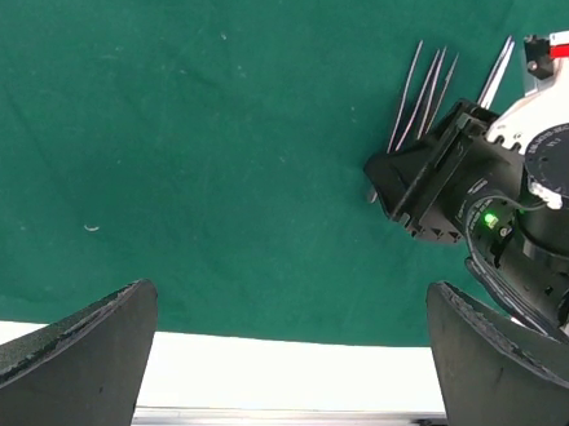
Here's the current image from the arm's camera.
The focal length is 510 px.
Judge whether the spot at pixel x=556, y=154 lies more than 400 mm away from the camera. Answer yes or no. no
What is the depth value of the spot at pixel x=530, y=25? approx. 46 cm
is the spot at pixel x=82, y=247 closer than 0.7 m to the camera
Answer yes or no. yes
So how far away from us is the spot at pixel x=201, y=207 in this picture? approx. 38 cm
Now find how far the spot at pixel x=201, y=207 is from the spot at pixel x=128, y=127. approx. 8 cm
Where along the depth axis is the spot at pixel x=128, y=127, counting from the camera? approx. 34 cm
